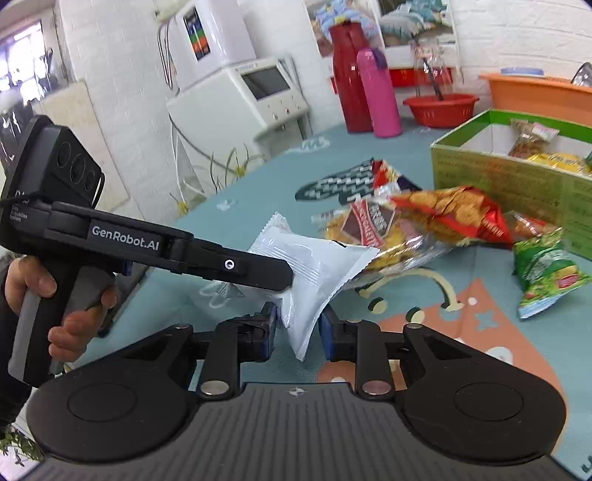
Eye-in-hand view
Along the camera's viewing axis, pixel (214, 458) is 1.4 in out.
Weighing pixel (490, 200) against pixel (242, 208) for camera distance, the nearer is pixel (490, 200).
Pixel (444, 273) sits 7.4 in from the camera.
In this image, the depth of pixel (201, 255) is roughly 4.5 in.
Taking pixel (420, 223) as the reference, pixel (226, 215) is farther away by 8.8 in.
